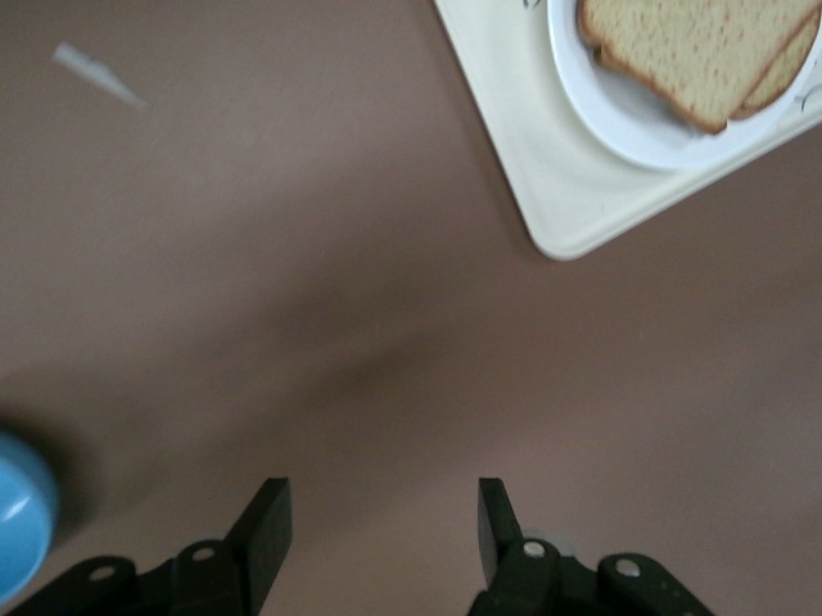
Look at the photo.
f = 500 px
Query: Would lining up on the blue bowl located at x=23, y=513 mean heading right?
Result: No
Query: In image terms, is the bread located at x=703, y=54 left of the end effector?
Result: No
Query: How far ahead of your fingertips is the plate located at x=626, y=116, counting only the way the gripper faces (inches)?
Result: 9.6 inches
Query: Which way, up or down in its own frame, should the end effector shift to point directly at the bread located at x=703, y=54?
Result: Up
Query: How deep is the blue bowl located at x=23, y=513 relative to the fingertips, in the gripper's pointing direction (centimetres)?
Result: 18.9 centimetres
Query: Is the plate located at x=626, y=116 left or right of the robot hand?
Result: Right
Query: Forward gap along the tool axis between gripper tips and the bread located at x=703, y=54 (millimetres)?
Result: 214 millimetres
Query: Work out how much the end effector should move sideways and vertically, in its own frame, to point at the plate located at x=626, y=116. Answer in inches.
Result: Right: 6.9 inches; up: 7.8 inches
